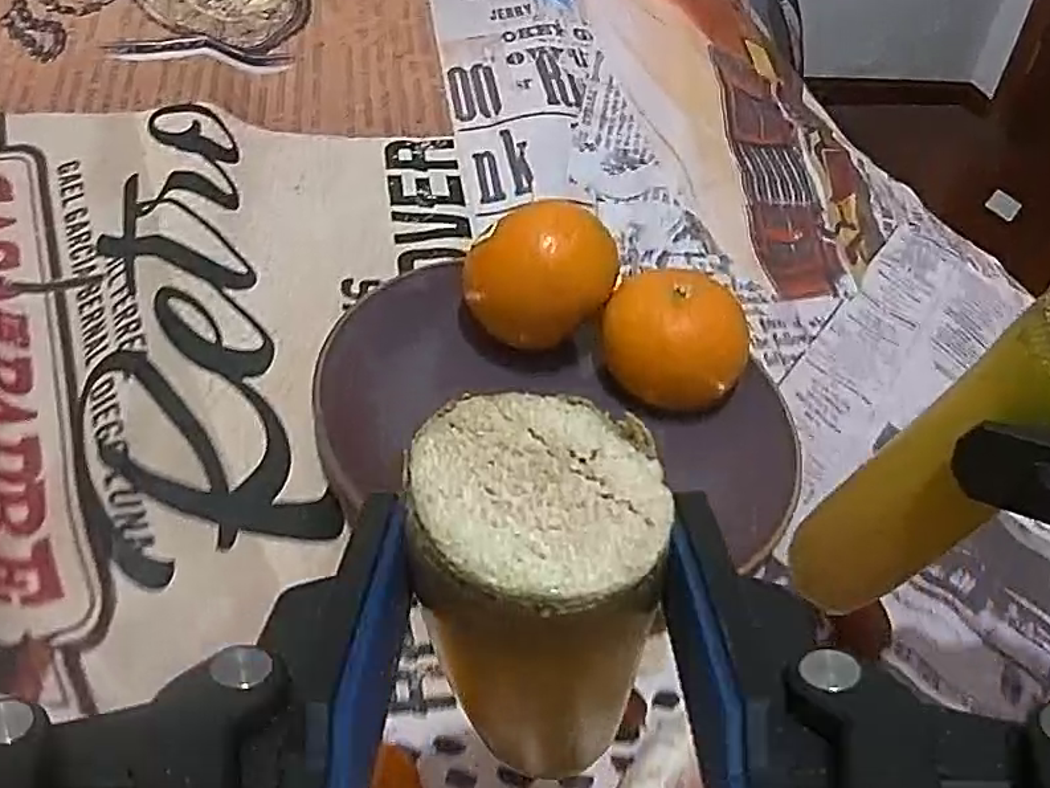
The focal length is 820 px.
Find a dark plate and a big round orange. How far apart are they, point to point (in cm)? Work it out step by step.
Dark plate: pixel (403, 352), depth: about 33.6 cm
Big round orange: pixel (674, 334), depth: about 33.0 cm
Difference across the image: about 11.2 cm
Depth difference = 33.6 - 33.0 = 0.6 cm
Total distance = sqrt(difference across the image^2 + depth difference^2) = sqrt(11.2^2 + 0.6^2) = 11.2 cm
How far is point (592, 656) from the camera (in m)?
0.11
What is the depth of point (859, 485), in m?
0.21
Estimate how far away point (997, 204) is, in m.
1.78
